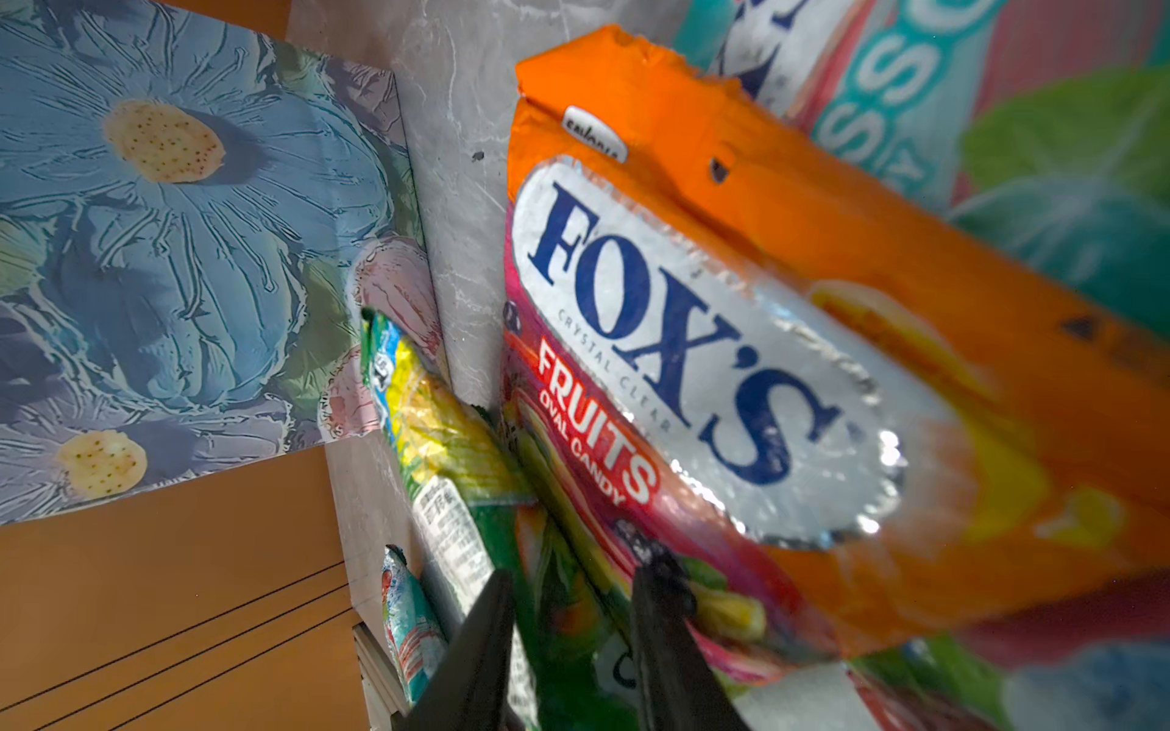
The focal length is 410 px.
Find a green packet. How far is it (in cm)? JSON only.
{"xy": [481, 516], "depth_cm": 11.6}
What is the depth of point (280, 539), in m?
0.623
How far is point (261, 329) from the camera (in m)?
0.185
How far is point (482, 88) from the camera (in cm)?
19.2
